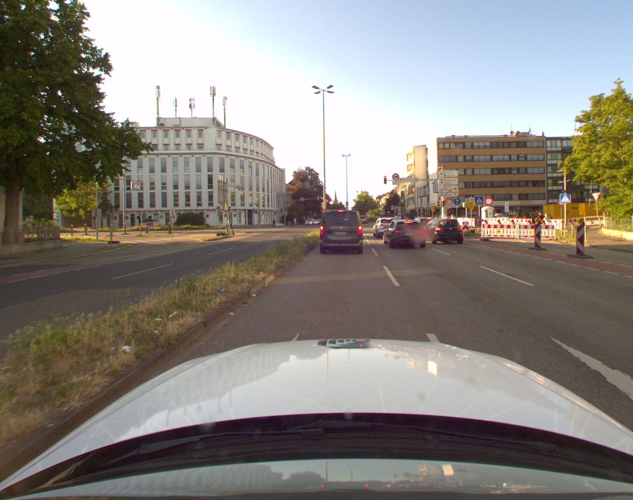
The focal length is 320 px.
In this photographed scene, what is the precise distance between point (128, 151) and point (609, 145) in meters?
31.9

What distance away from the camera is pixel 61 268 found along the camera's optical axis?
43.6 feet

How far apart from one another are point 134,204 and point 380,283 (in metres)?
74.0

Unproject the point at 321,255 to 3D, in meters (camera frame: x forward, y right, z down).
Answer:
(13.41, 0.25, 0.20)

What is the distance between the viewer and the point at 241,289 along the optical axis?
258 inches

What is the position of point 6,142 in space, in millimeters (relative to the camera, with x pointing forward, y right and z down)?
(14239, -12995, -4499)

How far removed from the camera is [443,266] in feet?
32.6

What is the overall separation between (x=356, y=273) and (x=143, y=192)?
7183 centimetres

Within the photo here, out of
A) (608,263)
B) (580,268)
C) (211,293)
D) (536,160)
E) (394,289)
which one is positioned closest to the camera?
(211,293)

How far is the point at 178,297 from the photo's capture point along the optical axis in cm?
588

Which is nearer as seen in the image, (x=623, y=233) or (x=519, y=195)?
(x=623, y=233)

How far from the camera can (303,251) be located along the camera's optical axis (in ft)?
44.8

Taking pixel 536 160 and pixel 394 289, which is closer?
pixel 394 289

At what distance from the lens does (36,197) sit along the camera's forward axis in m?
18.2

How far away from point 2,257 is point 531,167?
8001 centimetres

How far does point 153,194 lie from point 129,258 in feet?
200

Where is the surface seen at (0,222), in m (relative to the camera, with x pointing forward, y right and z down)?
(20.94, -18.93, -1.76)

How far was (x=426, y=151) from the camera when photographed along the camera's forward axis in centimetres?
7317

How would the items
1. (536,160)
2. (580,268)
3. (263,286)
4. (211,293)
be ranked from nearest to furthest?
(211,293), (263,286), (580,268), (536,160)

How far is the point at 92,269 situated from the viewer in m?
12.2

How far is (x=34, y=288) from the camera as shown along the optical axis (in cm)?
850

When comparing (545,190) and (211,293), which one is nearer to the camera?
(211,293)

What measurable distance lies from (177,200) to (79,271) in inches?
2733
